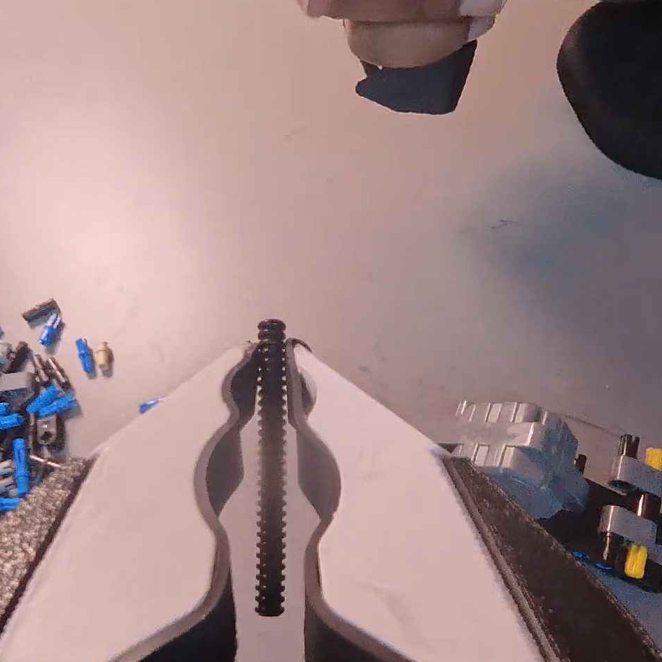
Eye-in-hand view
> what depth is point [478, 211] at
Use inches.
11 inches
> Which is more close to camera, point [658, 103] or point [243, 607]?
point [243, 607]
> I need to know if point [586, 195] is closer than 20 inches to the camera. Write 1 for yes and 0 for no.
1
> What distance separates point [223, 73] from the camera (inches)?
14 inches
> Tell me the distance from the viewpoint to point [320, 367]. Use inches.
5 inches
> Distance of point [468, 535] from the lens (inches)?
3 inches
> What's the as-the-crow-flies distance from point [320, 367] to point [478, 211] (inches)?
7 inches
